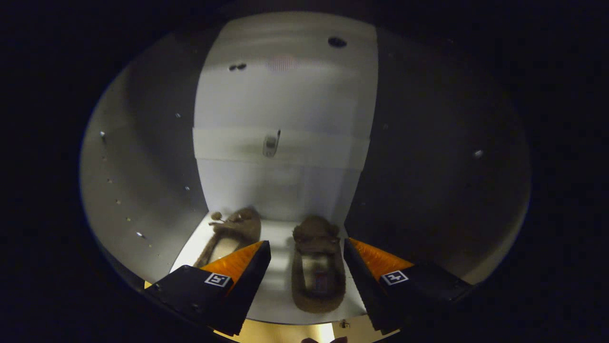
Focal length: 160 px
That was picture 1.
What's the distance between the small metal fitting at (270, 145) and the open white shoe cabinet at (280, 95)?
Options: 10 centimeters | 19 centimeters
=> 10 centimeters
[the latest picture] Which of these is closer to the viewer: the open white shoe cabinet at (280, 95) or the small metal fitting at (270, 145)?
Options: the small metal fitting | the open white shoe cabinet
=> the open white shoe cabinet
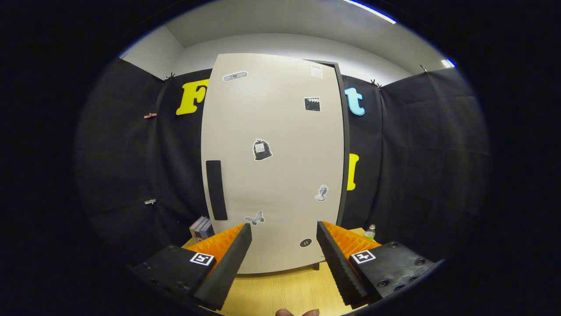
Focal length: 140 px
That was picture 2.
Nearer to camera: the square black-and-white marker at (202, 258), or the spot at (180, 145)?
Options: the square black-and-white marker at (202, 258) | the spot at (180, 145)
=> the square black-and-white marker at (202, 258)
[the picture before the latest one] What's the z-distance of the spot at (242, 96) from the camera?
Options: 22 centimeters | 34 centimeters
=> 22 centimeters
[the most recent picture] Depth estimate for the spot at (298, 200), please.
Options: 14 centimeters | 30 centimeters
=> 30 centimeters
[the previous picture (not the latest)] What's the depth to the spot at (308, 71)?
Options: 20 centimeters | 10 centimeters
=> 20 centimeters
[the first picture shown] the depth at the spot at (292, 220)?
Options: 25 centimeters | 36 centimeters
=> 36 centimeters
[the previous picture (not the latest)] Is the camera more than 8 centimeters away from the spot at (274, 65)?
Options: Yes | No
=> Yes
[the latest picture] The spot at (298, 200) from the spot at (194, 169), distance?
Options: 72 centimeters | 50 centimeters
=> 72 centimeters
